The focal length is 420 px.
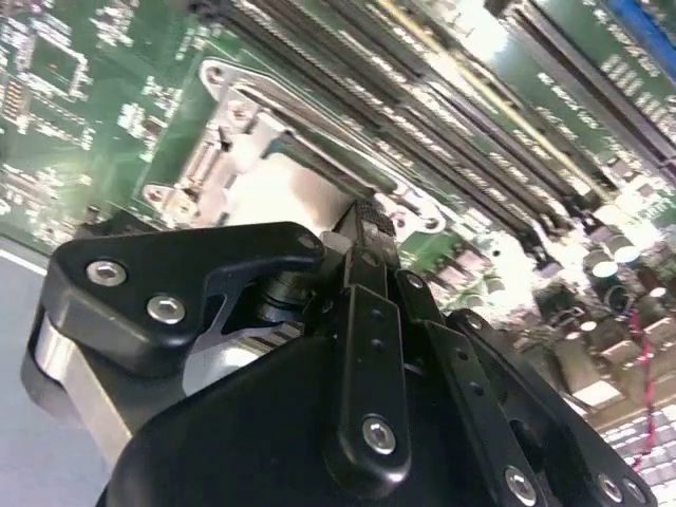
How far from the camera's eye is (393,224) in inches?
6.35

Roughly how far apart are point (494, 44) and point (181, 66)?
0.099 m

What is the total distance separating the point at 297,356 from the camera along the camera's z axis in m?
0.081

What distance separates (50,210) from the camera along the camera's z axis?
0.175 m

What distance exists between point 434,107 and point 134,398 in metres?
0.119

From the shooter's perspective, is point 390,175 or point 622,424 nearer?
point 390,175

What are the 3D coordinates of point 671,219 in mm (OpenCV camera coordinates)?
(129, -12, 159)

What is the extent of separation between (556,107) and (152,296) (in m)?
0.133

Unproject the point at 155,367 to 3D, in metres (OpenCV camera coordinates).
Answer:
(-0.030, 0.019, 0.069)

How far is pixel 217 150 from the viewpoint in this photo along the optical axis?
0.147 metres

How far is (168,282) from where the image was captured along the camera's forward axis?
7.7cm

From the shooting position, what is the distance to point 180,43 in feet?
0.430

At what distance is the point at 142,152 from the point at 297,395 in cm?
12.3

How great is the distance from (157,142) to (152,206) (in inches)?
1.16

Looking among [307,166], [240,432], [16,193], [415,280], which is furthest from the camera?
[16,193]

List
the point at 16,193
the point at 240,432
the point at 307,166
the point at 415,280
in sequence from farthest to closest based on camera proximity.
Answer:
the point at 16,193 > the point at 307,166 > the point at 415,280 > the point at 240,432

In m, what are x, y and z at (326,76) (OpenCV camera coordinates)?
(-0.003, -0.055, 0.133)

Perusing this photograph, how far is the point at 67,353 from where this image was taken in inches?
2.77

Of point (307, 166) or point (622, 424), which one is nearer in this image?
point (307, 166)

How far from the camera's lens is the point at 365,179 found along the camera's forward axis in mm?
153

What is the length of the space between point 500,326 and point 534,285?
29 millimetres

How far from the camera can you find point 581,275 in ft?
0.586
